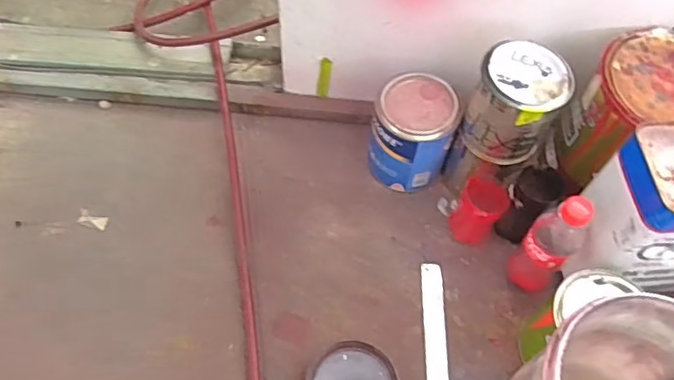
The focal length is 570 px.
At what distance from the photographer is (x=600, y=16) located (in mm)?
682

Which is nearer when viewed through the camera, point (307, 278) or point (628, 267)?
point (628, 267)

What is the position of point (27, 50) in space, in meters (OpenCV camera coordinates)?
(-0.464, -0.209, 0.850)

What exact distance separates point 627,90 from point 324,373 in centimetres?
47.5

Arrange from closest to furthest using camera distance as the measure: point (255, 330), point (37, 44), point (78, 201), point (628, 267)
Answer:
point (628, 267)
point (255, 330)
point (78, 201)
point (37, 44)

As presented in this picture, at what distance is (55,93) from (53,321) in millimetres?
348

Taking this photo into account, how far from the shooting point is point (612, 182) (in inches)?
23.85

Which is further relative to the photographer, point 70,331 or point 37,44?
point 37,44

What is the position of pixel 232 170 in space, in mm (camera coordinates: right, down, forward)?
(-143, -26, 775)

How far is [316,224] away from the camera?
767mm

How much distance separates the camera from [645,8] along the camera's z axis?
2.211ft

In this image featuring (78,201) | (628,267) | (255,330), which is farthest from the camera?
(78,201)

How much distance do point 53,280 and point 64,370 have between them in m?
0.118

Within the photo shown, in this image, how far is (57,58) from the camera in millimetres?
840

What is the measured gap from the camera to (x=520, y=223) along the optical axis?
725 millimetres

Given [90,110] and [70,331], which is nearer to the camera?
[70,331]

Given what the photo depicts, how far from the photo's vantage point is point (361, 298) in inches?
28.50

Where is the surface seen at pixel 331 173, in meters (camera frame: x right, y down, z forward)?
(-0.007, -0.024, 0.807)

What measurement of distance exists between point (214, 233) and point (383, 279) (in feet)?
0.770

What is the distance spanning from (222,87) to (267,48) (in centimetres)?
13.7

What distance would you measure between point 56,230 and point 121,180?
0.106 meters

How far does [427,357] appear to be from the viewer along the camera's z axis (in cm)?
69.2

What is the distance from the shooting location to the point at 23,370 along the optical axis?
0.666 metres
